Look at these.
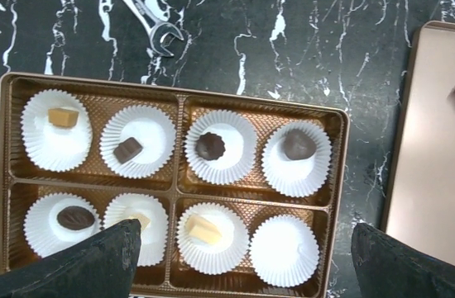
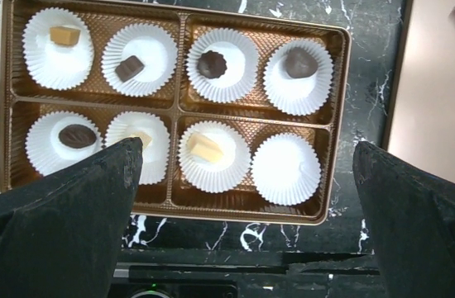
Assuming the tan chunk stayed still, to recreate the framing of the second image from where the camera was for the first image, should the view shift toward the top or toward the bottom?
toward the bottom
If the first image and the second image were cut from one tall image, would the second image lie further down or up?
down
